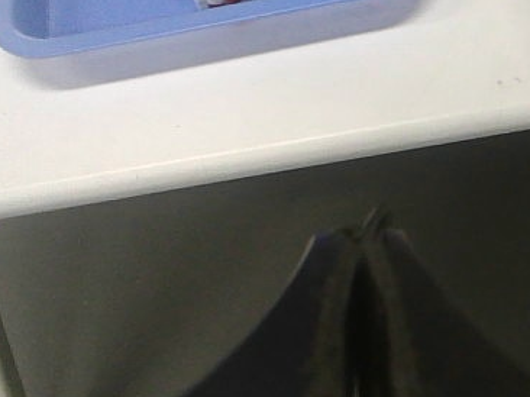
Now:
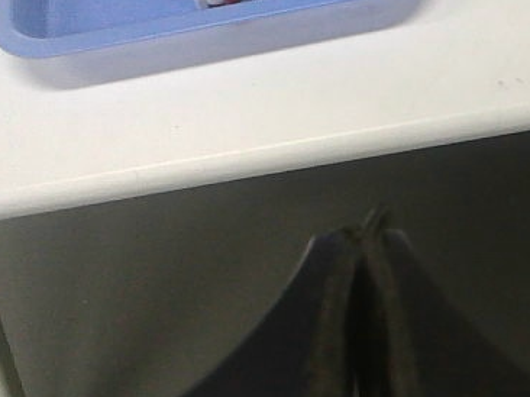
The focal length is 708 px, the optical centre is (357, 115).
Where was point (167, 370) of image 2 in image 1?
[167, 370]
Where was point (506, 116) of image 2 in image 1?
[505, 116]
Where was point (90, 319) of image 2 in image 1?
[90, 319]
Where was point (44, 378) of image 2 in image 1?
[44, 379]
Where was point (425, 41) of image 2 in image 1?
[424, 41]
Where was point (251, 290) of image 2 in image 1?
[251, 290]
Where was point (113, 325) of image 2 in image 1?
[114, 325]
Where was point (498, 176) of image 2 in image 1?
[498, 176]
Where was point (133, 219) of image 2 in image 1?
[134, 219]
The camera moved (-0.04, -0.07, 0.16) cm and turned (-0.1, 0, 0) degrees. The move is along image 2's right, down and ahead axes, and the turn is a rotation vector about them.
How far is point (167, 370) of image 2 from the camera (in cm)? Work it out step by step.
Same point in image 1: (167, 370)
Lens distortion: small
With the camera's turn undone = (167, 370) rotated by (0.1, 0, 0) degrees = (167, 369)
Parallax in y = 369 - 370 = -1 px, too small to triangulate
Estimated depth ≈ 108.9 cm
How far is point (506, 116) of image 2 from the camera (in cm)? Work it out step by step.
Same point in image 1: (505, 116)
Lens distortion: small
With the camera's turn undone = (505, 116) rotated by (0.1, 0, 0) degrees = (505, 115)
Parallax in x = 505 - 506 = -1 px, too small to triangulate
Estimated depth ≈ 39.8 cm
